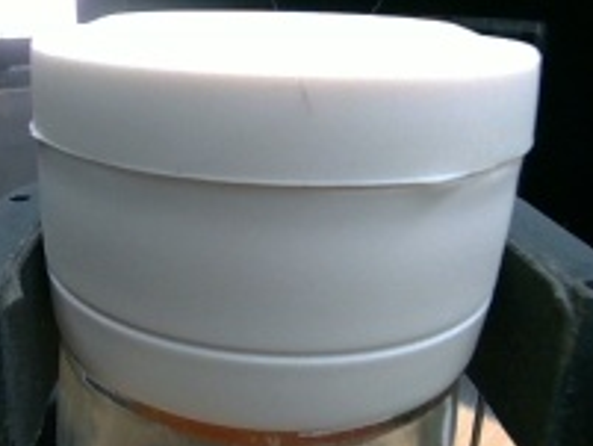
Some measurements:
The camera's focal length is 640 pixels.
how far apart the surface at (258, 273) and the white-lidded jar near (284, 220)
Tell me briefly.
The Euclidean distance from the surface at (258, 273) to the white-lidded jar near (284, 220) measures 0.006 m.
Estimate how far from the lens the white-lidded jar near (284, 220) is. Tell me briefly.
The distance from the camera to the white-lidded jar near (284, 220) is 0.062 m.
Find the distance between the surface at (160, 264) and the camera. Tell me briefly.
The surface at (160, 264) sits 0.065 m from the camera.
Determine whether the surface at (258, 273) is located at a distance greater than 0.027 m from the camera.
Yes
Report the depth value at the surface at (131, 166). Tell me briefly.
From where the picture was taken, the surface at (131, 166) is about 0.061 m away.
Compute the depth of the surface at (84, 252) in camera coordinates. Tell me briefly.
In this image, the depth of the surface at (84, 252) is roughly 0.069 m.
